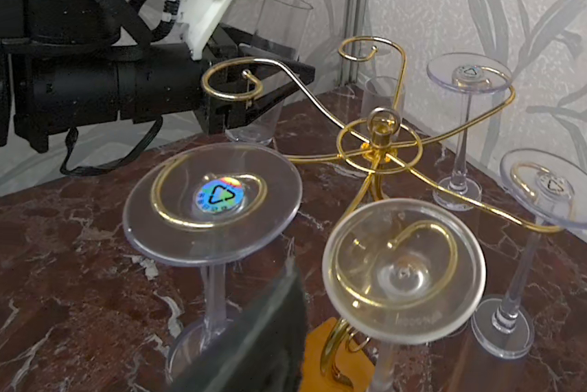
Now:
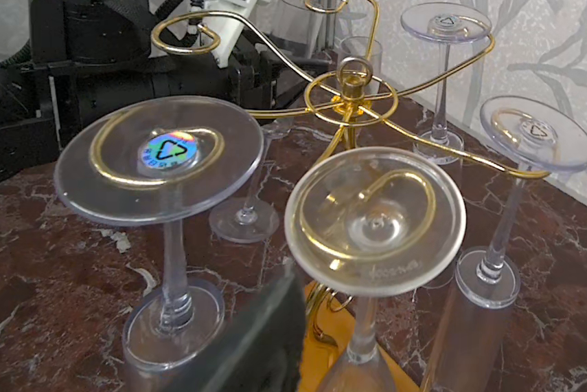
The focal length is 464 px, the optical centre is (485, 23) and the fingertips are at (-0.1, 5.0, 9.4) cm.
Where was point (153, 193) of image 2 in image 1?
[204, 235]
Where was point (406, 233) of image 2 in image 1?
[430, 284]
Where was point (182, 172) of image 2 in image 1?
[231, 217]
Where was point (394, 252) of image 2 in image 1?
[418, 301]
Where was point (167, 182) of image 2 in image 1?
[216, 225]
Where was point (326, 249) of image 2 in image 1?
[358, 296]
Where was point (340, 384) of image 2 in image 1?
out of view
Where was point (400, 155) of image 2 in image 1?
[426, 208]
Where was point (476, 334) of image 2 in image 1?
[489, 383]
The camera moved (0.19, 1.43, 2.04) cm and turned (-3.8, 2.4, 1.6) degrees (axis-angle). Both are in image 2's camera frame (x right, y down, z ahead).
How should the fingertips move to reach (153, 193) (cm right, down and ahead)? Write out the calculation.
In image 1: (204, 235)
Lens distortion: small
Corrected for the turn = (204, 235) rotated by (3.8, -2.4, -1.6) degrees = (191, 212)
Parallax in x = 191 - 153 = 38 px
Pixels from centre = 191 - 485 = -294 px
Depth = (focal length · move right - pixels from centre · move ahead) / parallax = (464 · 0.19 - (-294) · 2.04) / 38 = (88.16 - (-599.76)) / 38 = 687.92 / 38 = 18.1 cm
Right of the camera ≈ -13.0 cm
Down from the camera ≈ 6.2 cm
Offset = (right, down, depth) - fingertips = (-13.0, 6.2, 18.1) - (-0.1, 5.0, 9.4) = (-12.9, 1.2, 8.7) cm
If I closed now, would that point be between the fingertips? no
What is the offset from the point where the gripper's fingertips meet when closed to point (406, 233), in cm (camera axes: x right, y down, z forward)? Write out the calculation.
In image 1: (430, 284)
Lens distortion: small, but non-square pixels can throw off triangulation
Depth ≈ 18.6 cm
Right of the camera ≈ -3.2 cm
Down from the camera ≈ 7.9 cm
Offset = (right, down, depth) - fingertips = (-3.2, 7.9, 18.6) - (-0.1, 5.0, 9.4) = (-3.1, 2.9, 9.2) cm
If I closed now, would that point be between the fingertips? no
